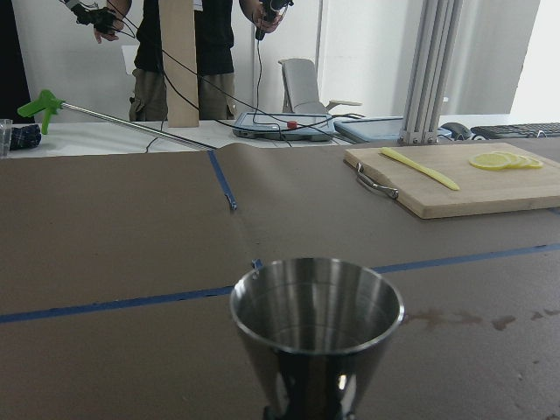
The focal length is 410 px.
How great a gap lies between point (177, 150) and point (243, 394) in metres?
0.85

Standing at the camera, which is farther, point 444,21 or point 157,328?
point 444,21

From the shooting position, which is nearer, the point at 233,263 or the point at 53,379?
the point at 53,379

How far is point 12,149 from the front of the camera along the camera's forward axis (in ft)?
3.17

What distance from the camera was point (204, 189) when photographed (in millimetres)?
540

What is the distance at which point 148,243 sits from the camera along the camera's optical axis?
40.8cm

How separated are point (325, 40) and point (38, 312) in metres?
2.56

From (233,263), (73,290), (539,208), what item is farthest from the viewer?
(539,208)

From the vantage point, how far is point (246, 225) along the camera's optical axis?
0.45 metres

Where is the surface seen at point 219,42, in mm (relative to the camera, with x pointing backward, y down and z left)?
(-1533, -640, 231)

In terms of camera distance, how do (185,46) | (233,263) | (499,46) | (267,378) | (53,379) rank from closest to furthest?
(267,378), (53,379), (233,263), (185,46), (499,46)

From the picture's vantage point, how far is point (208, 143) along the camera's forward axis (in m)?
1.11

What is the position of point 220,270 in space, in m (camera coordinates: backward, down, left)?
(-0.369, 0.053, 0.054)

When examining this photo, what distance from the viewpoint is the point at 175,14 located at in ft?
3.69

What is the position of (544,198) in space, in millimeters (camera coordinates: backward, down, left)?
(-519, -18, -338)

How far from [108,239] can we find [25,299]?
105 mm

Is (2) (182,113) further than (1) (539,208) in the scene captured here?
Yes

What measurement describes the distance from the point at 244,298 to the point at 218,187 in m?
0.38

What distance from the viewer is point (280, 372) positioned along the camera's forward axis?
15.3cm

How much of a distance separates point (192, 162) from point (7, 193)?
249 mm

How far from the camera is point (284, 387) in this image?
0.16 metres

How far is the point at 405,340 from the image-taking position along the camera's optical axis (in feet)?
0.97

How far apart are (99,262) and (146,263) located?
4.4cm
